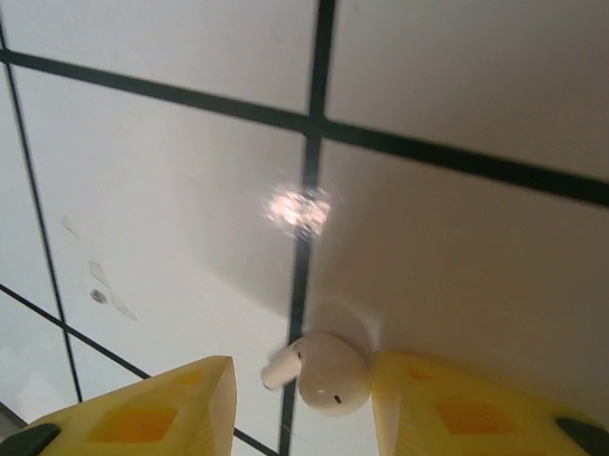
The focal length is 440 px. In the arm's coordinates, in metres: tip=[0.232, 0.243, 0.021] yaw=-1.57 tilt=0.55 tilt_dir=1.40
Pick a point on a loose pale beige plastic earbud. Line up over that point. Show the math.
Loose pale beige plastic earbud: at (327, 371)
Where the gripper would land: (307, 370)
Error right in the picture ≈ 0.004 m
Error up in the picture ≈ 0.000 m
Picture right, in the arm's axes = (cos(yaw), sin(yaw)) = (cos(-1.57), sin(-1.57)) = (0.001, -1.000)
Picture up, in the arm's axes = (-sin(yaw), cos(yaw)) = (1.000, 0.001)
Move = error right × picture right + error up × picture up = 0.004 × (0.001, -1.000) + 0.000 × (1.000, 0.001) = (0.000, -0.004) m
Target = tip + move = (0.232, 0.243) + (0.000, -0.004) = (0.232, 0.239) m
Length of the move = √(0.000² + (-0.004)²) = 0.004 m
Already lined up (within 0.02 m)? 0.004 < 0.02, so yes
